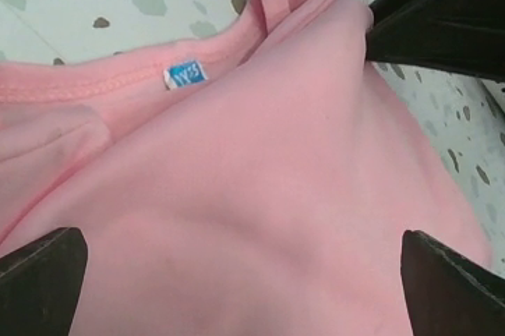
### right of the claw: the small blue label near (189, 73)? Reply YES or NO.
NO

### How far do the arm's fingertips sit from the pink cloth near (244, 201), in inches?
1.6

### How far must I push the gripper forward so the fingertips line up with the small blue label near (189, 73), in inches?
3.9

